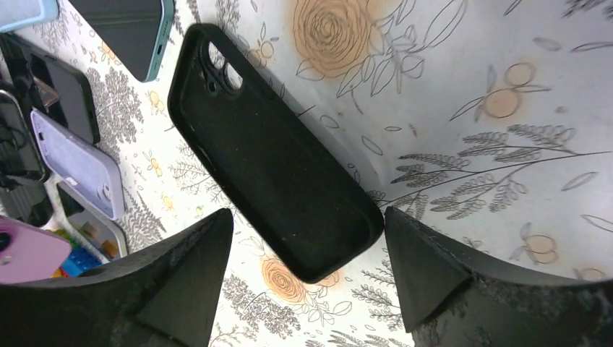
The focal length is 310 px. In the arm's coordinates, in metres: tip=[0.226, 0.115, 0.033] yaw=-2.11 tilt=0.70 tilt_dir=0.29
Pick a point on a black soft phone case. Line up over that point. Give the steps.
Black soft phone case: at (309, 210)
Going straight down, the gripper lands at: (333, 194)
Gap right in the picture ≈ -0.015 m
Gap up in the picture ≈ -0.015 m
Picture right, in the arm's axes = (cos(yaw), sin(yaw)) = (cos(-2.11), sin(-2.11)) = (-0.513, -0.858)
Picture up, in the arm's axes = (-sin(yaw), cos(yaw)) = (0.858, -0.513)
Move = gap right * picture right + gap up * picture up = -0.015 * (-0.513, -0.858) + (-0.015) * (0.858, -0.513) = (-0.005, 0.021) m
New position = tip + move = (0.226, 0.115) + (-0.005, 0.021) = (0.221, 0.136) m
Length of the move = sqrt((-0.005)^2 + 0.021^2) = 0.022 m
Lined up to begin with (within 0.02 m)? 0.022 >= 0.02, so no
